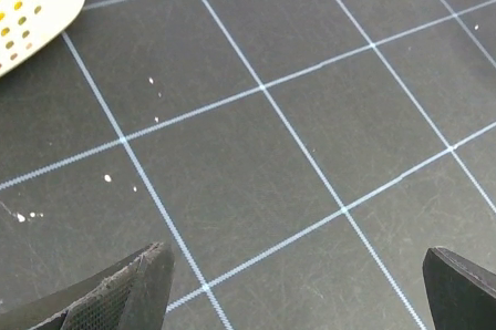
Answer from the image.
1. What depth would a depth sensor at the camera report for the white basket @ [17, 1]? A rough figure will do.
around 23 cm
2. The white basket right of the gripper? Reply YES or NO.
NO
